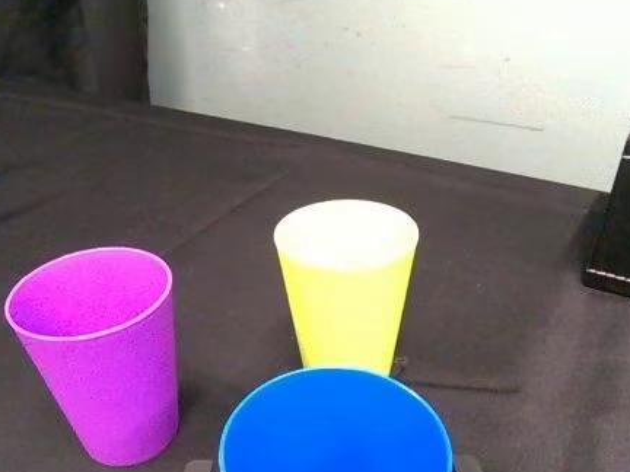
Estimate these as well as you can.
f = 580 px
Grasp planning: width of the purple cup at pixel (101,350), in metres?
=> 0.057 metres
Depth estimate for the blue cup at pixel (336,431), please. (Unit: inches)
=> 7.3 inches
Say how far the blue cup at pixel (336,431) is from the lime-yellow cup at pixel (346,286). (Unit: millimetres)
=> 69 millimetres
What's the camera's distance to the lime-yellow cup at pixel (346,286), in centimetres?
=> 23.4 centimetres
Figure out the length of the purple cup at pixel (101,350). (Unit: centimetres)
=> 9.2 centimetres
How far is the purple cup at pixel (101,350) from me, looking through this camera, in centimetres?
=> 20.5 centimetres
